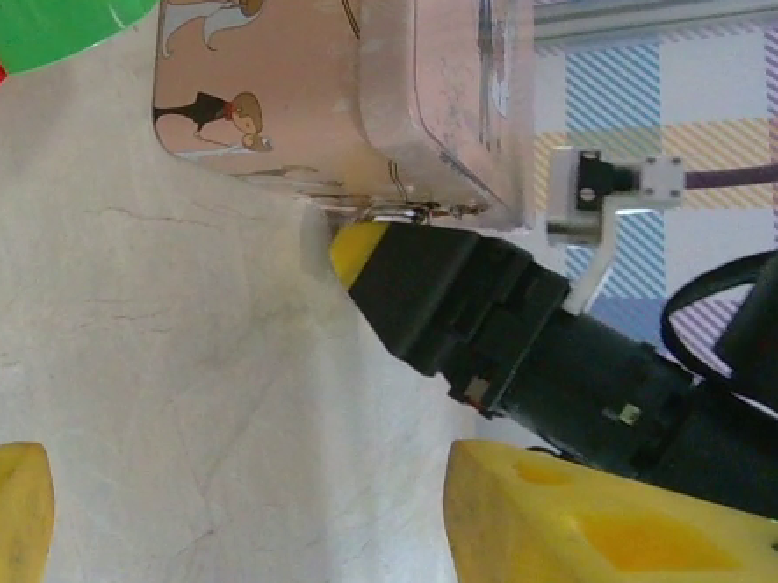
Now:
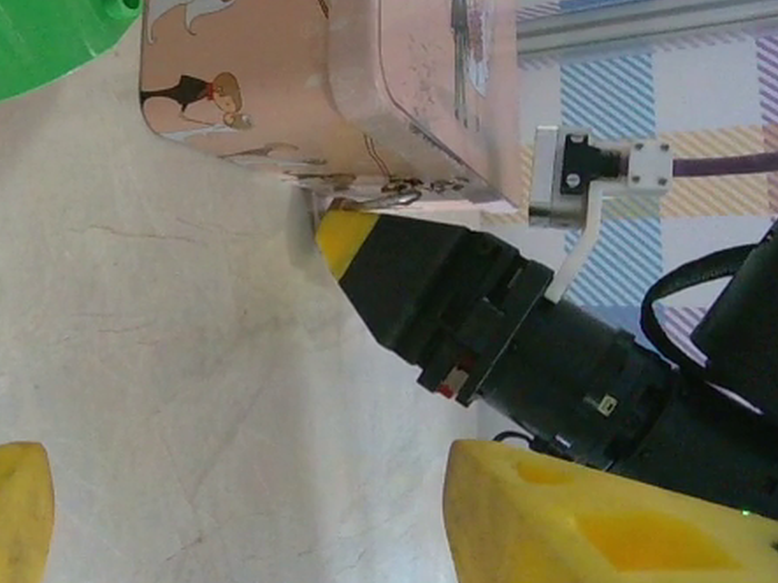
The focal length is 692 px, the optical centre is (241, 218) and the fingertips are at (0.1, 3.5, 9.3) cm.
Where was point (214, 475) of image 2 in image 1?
[226, 466]
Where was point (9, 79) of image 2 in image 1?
[32, 50]
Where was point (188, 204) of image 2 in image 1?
[204, 188]
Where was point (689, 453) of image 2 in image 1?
[716, 464]
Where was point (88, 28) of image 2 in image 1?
out of view
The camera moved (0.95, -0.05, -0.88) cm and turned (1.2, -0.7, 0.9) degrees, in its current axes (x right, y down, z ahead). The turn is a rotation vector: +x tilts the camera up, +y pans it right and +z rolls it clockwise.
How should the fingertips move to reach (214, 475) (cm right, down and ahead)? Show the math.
Match in image 1: (226, 466)
Lens distortion: small
Corrected for the turn = (226, 466) rotated by (-1.2, 0.7, -0.9) degrees = (238, 483)
Parallax in x = 238 - 214 = 24 px
Pixels from centre = 238 - 241 = -3 px
Depth = (focal length × move right - pixels from centre × move ahead) / parallax = (692 × 0.95 - (-3) × (-0.88)) / 24 = (657.4 - 2.64) / 24 = 654.76 / 24 = 27.3 cm
Right of the camera = (x - centre x) × depth / focal length = (214 - 241) × 27.3 / 692 = -1.1 cm
Down from the camera = (y - centre y) × depth / focal length = (475 - 218) × 27.3 / 692 = 10.1 cm
Offset = (right, down, depth) - fingertips = (-1.1, 10.1, 27.3) - (0.1, 3.5, 9.3) = (-1.2, 6.6, 18.0) cm
Between the fingers? no
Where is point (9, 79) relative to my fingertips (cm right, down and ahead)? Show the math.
Match in image 1: (32, 50)
Lens distortion: small
Corrected for the turn = (32, 50) rotated by (-1.2, 0.7, -0.9) degrees = (40, 69)
Parallax in x = 40 - 9 = 31 px
Pixels from centre = 40 - 241 = -201 px
Depth = (focal length × move right - pixels from centre × move ahead) / parallax = (692 × 0.95 - (-201) × (-0.88)) / 31 = (657.4 - 176.88) / 31 = 480.52 / 31 = 15.5 cm
Right of the camera = (x - centre x) × depth / focal length = (9 - 241) × 15.5 / 692 = -5.2 cm
Down from the camera = (y - centre y) × depth / focal length = (79 - 218) × 15.5 / 692 = -3.1 cm
Offset = (right, down, depth) - fingertips = (-5.2, -3.1, 15.5) - (0.1, 3.5, 9.3) = (-5.3, -6.6, 6.2) cm
Between the fingers? no
